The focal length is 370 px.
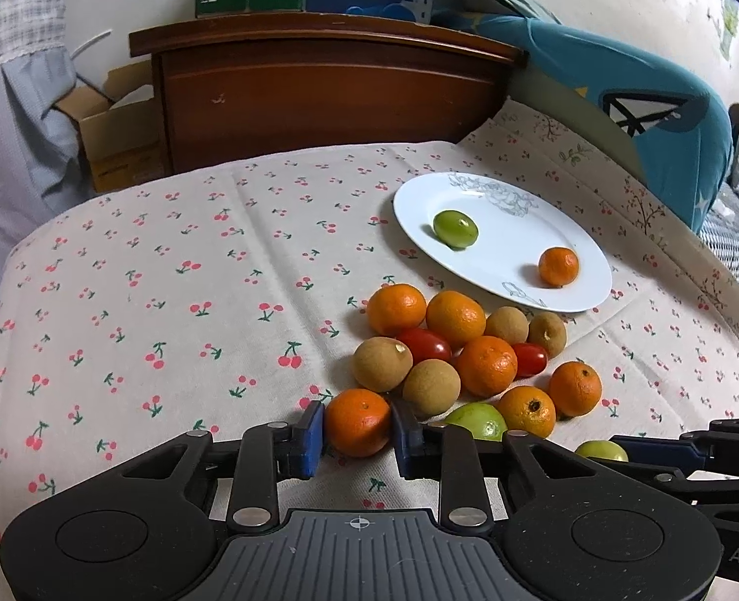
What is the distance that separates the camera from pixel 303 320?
0.210m

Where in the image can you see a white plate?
(548, 216)

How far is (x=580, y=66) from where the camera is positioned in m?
0.325

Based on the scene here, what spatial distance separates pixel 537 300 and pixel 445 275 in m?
0.068

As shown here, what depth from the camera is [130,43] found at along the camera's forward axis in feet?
0.803

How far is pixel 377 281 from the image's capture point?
24.5cm

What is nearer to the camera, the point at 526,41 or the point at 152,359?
the point at 152,359

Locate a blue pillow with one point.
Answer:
(656, 122)

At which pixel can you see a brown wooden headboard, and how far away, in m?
[330,98], 0.386 m

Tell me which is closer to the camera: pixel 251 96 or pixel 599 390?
pixel 599 390

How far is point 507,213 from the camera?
1.124ft

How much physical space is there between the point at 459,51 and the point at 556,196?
0.217m

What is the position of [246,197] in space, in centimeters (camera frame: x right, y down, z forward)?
(-10.7, -9.1, 30.2)

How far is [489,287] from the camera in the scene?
9.03 inches

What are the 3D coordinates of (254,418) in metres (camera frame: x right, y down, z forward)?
(-0.054, 0.055, 0.161)

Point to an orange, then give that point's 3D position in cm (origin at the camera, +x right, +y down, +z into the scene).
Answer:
[358,422], at (-0.4, 4.7, 13.6)

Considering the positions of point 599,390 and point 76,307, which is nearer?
point 599,390

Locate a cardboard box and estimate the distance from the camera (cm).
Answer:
(108, 132), 39.2 cm

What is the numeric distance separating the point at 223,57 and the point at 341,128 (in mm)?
171

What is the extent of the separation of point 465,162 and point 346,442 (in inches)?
15.88

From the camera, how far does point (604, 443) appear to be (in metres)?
0.144

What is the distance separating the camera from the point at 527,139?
1.358 ft
